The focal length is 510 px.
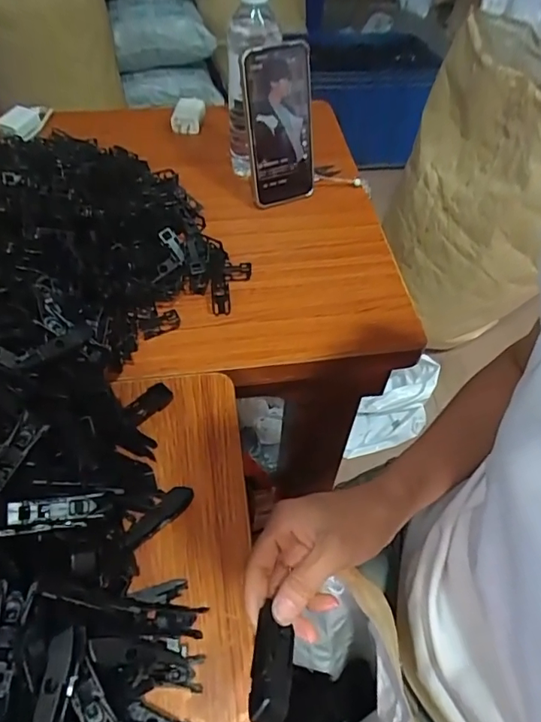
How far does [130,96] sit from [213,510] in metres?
2.132

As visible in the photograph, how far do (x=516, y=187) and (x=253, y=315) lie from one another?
54.6cm

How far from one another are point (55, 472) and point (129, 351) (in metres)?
0.165

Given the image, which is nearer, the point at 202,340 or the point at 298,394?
the point at 202,340

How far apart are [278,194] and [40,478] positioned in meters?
0.429

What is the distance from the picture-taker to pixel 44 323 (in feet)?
1.367

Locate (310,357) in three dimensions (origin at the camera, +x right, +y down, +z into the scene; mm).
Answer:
(39, -4, 494)

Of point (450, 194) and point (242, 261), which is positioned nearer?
point (242, 261)

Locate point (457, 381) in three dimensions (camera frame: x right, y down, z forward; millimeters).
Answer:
(454, 49, 1231)

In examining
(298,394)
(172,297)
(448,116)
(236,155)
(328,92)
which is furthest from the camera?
(328,92)

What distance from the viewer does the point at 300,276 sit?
562 millimetres

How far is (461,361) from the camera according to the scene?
1.219 metres

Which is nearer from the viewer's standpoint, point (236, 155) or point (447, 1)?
point (236, 155)

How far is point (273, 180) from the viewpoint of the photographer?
24.08 inches

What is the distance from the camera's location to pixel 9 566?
12.10 inches

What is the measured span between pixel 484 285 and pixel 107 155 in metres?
0.706

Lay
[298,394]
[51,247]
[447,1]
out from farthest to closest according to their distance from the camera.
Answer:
[447,1] → [298,394] → [51,247]

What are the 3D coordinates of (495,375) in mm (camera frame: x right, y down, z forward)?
(188, 12, 423)

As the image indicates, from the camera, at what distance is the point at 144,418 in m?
0.442

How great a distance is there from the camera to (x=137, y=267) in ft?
1.646

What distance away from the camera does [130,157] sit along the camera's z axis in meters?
0.658

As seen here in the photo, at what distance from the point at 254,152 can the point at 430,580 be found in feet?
1.542

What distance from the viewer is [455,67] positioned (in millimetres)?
834
